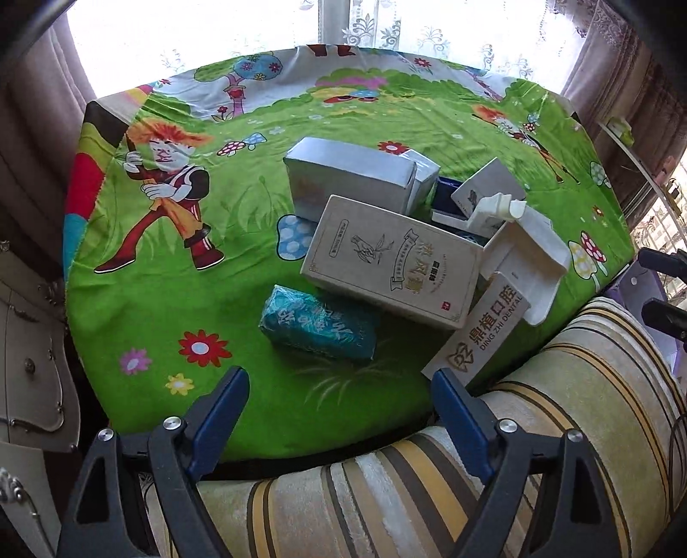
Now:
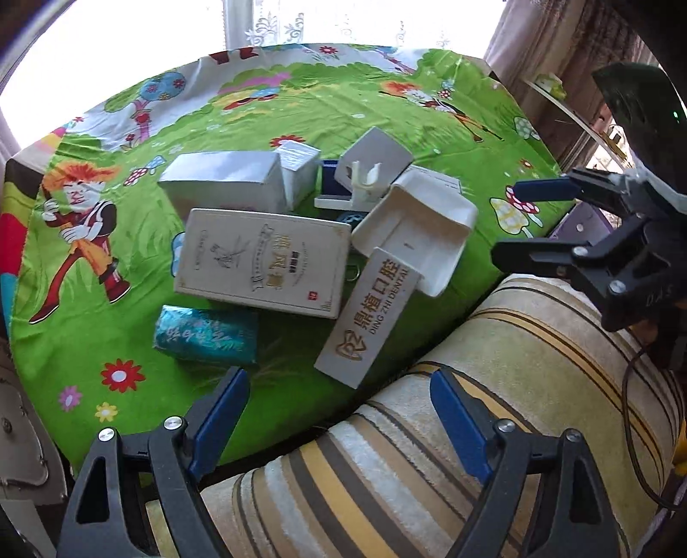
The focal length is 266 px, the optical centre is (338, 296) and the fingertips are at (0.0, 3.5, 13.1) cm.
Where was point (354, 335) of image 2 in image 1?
[466, 348]
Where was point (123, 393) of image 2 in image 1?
[202, 368]
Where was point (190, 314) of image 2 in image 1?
[308, 300]
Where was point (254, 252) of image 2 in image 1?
[397, 253]
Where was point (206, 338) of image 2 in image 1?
[325, 328]
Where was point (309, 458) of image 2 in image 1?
[411, 457]
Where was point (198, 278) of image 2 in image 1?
[332, 266]
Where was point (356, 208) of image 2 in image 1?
[471, 230]
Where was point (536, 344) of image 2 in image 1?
[600, 379]
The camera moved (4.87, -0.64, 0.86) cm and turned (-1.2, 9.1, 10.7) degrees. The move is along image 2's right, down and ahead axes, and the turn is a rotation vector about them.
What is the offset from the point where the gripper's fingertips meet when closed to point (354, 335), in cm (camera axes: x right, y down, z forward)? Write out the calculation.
Same point in image 1: (466, 348)
Lens distortion: too large to triangulate
Estimated depth ≈ 14.8 cm
Right of the camera = (x - centre x) · depth / focal length = (354 - 338) · 14.8 / 266 = 0.9 cm
Down from the camera = (y - centre y) · depth / focal length = (335 - 296) · 14.8 / 266 = 2.2 cm
Offset = (right, down, depth) - fingertips = (0.9, 2.2, 14.8) - (0.0, 3.5, 13.1) = (0.9, -1.3, 1.7) cm
Would closing now pinch that exact spot? no
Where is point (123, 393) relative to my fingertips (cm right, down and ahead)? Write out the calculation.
Same point in image 1: (202, 368)
Lens distortion: too large to triangulate
Estimated depth ≈ 12.9 cm
Right of the camera ≈ -15.0 cm
Down from the camera ≈ 6.7 cm
Offset = (right, down, depth) - fingertips = (-15.0, 6.7, 12.9) - (0.0, 3.5, 13.1) = (-15.0, 3.2, -0.2) cm
Would closing now pinch that exact spot? no
